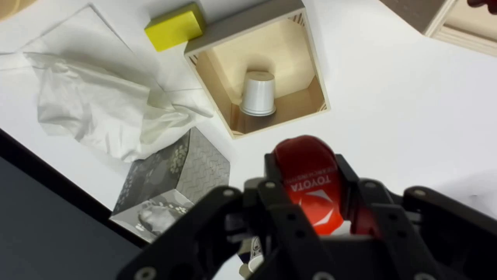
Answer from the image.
(1) Roughly how far is the red ball @ (310, 182) from the surface at (282, 171) in the actual scene? (Unit: centimeters) Just the number.
Solution: 1.5
(2) Roughly how far is the yellow block @ (175, 30) from the open wooden tray @ (250, 25) in the actual scene? (Unit: centimeters) Just the number.
Solution: 8.5
(3) Roughly how far is the tissue box @ (201, 167) from the surface at (153, 184) in the actual scene? (Unit: centimeters) Just the number.
Solution: 6.4
(4) Roughly how far is the surface at (113, 35) from the surface at (315, 150) in the actual scene? (Unit: centimeters) Just the number.
Solution: 29.7
(5) Roughly how far is the surface at (215, 76) from the surface at (117, 123) in the actual scene? (Unit: centimeters) Just the number.
Solution: 12.9
